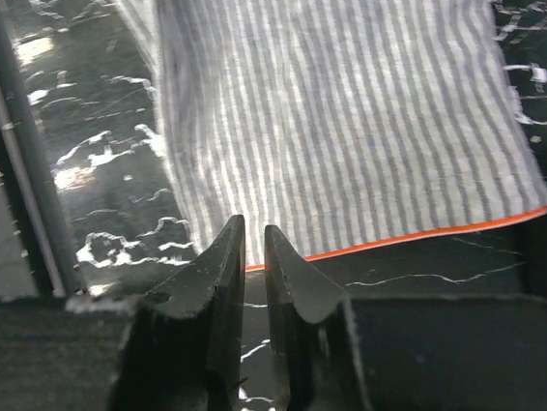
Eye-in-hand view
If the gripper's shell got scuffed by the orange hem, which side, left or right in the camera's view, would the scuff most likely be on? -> right
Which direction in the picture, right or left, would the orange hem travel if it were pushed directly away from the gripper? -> right
